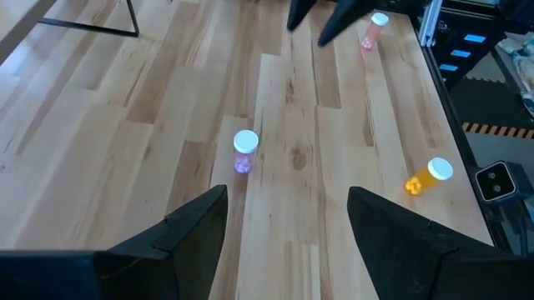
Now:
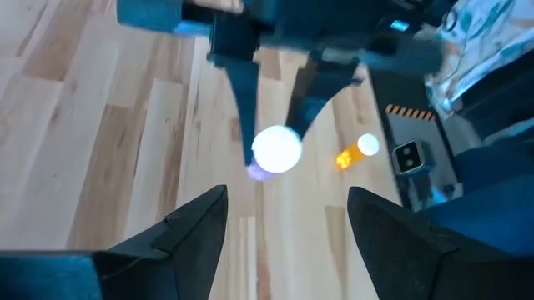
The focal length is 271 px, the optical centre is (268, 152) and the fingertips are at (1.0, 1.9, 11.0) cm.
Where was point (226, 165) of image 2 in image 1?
[288, 194]
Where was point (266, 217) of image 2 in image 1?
[329, 245]
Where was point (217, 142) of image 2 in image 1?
[279, 171]
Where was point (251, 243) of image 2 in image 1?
[315, 273]
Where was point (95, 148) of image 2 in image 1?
[176, 178]
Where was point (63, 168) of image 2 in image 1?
[152, 195]
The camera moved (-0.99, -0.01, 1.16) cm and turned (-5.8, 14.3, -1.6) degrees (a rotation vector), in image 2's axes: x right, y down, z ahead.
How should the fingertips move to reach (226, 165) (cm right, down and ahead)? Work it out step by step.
In image 1: (288, 194)
Lens distortion: small
With the camera's turn undone = (288, 194) rotated by (5.8, -14.3, 1.6) degrees = (219, 166)
Disparity in x = 219 - 226 = -7 px, too small to triangulate
Depth: about 32.9 cm
Right of the camera = (x - centre x) * depth / focal length = (226 - 268) * 32.9 / 271 = -5.1 cm
Down from the camera = (y - centre y) * depth / focal length = (165 - 152) * 32.9 / 271 = 1.6 cm
Offset = (right, down, depth) - fingertips = (-5.1, 1.6, 32.9) - (1.0, 1.9, 11.0) = (-6.1, -0.3, 21.9) cm
Is that point where the fingertips would close? no
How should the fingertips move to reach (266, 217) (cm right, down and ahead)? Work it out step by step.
In image 1: (329, 245)
Lens distortion: small
With the camera's turn undone = (329, 245) rotated by (5.8, -14.3, 1.6) degrees = (257, 214)
Disparity in x = 257 - 266 = -9 px, too small to triangulate
Depth: about 32.2 cm
Right of the camera = (x - centre x) * depth / focal length = (266 - 268) * 32.2 / 271 = -0.2 cm
Down from the camera = (y - centre y) * depth / focal length = (217 - 152) * 32.2 / 271 = 7.7 cm
Offset = (right, down, depth) - fingertips = (-0.2, 7.7, 32.2) - (1.0, 1.9, 11.0) = (-1.2, 5.8, 21.2) cm
Is that point where the fingertips would close? no
